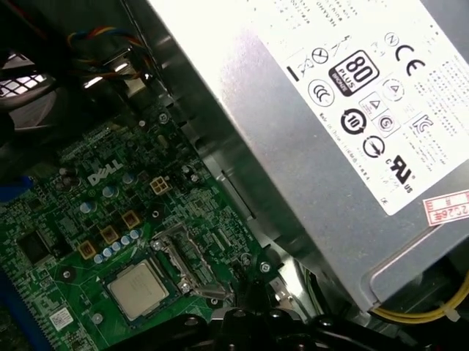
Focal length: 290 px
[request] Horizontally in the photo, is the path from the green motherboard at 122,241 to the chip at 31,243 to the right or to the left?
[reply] left
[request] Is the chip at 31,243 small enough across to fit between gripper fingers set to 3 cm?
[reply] yes
